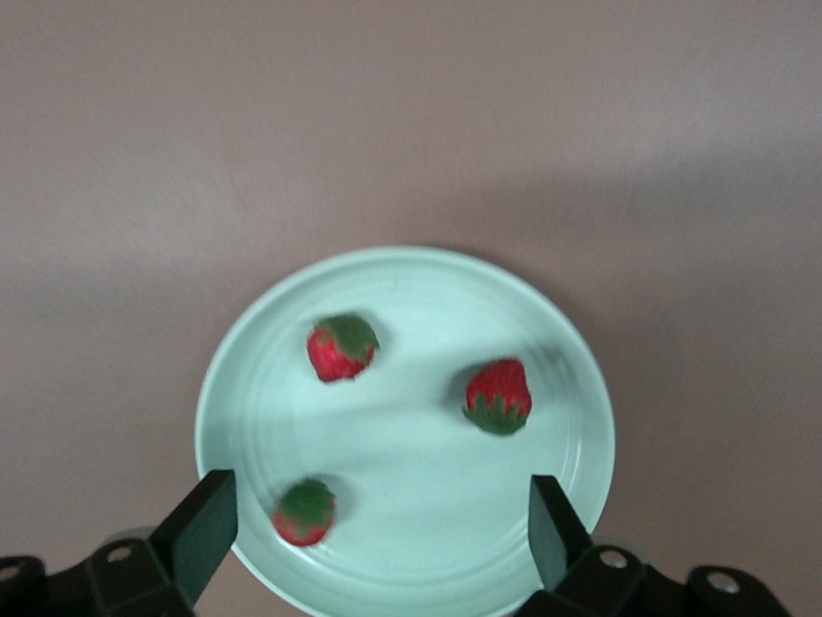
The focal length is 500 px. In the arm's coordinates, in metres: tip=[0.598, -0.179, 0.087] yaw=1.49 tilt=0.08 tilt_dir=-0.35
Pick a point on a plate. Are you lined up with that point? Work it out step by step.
Plate: at (221, 384)
Where the gripper would land: (399, 404)
Gap right in the image ~ -0.084 m
Gap up in the image ~ 0.016 m
Image right, in the arm's axes = (cos(yaw), sin(yaw)) = (cos(1.49), sin(1.49)) = (0.081, 0.997)
Image up, in the arm's axes = (-sin(yaw), cos(yaw)) = (-0.997, 0.081)
Move = gap right * image right + gap up * image up = -0.084 * (0.081, 0.997) + 0.016 * (-0.997, 0.081) = (-0.023, -0.082) m
New position = tip + move = (0.598, -0.179) + (-0.023, -0.082) = (0.575, -0.261) m
Length of the move = sqrt((-0.023)**2 + (-0.082)**2) = 0.085 m
Lined up (within 0.02 m)? 0.085 >= 0.02, so no
